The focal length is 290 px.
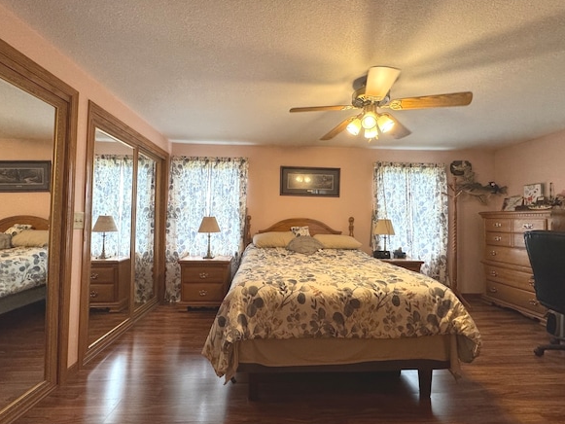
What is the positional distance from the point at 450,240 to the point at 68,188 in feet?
15.8

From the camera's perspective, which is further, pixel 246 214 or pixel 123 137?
pixel 246 214

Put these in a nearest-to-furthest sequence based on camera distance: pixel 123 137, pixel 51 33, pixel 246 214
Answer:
pixel 51 33, pixel 123 137, pixel 246 214

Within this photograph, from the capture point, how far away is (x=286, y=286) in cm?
199

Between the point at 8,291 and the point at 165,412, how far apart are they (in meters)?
1.26

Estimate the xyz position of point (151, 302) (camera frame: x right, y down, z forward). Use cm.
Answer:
(-175, 121, 389)

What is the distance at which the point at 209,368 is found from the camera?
238cm

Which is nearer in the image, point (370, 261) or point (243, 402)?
point (243, 402)

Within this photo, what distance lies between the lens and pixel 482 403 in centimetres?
201

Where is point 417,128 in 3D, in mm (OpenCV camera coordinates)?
(1647, -1016, 3614)

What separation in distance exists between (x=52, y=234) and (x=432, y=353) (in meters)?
2.72

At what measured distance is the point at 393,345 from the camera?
1.99 m

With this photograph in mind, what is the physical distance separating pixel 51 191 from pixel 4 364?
111 cm

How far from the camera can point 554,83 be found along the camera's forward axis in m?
2.42

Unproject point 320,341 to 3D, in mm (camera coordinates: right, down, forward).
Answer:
(250, 860, 1957)

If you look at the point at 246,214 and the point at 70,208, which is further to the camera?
the point at 246,214

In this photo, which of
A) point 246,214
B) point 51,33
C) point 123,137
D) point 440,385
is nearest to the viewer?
point 51,33

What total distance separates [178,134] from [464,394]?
13.3 feet

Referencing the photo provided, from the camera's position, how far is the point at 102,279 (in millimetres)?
2880

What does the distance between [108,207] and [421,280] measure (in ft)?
9.39

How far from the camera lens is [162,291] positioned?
13.7 feet

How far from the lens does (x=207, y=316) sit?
363 centimetres

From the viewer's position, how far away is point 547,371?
2.44 meters
